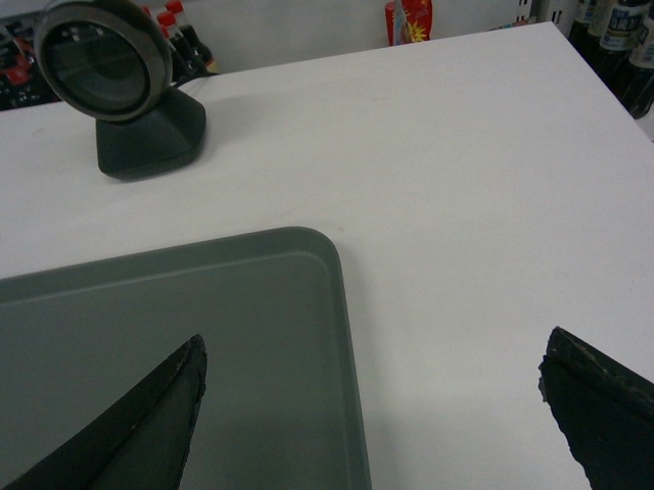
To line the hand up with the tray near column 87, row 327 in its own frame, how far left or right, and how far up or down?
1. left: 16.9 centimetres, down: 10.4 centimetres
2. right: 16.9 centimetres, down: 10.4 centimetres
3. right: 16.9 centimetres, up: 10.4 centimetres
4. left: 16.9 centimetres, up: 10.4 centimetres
1
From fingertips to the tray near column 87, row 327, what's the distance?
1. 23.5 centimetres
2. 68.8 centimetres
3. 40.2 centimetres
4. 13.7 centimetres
1
